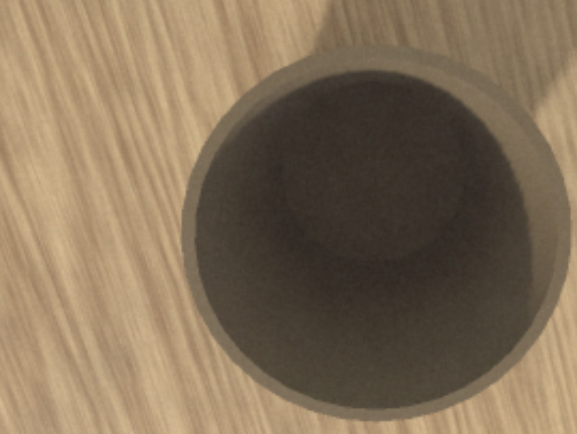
Operator: The cup located at 377,231 is how far from pixel 26,379?
Options: 20 cm | 12 cm | 35 cm | 7 cm
Robot: 12 cm
Operator: Pixel 16,131 is how far from pixel 193,189?
Options: 10 cm | 4 cm | 6 cm | 17 cm
Robot: 10 cm
Operator: Pixel 157,355 is how far from pixel 325,246?
Options: 6 cm | 10 cm
Robot: 6 cm
